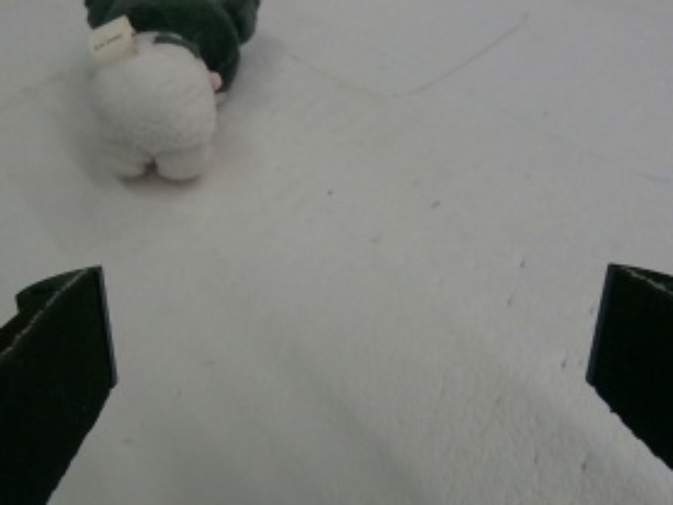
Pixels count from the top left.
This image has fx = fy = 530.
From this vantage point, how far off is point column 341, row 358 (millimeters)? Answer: 175mm
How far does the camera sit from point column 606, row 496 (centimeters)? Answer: 15.1cm
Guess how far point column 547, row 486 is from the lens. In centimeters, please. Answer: 15.2cm
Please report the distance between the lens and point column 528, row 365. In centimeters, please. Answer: 17.7cm
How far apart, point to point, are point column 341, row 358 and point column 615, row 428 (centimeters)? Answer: 8.5cm
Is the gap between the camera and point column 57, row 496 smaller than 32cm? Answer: yes
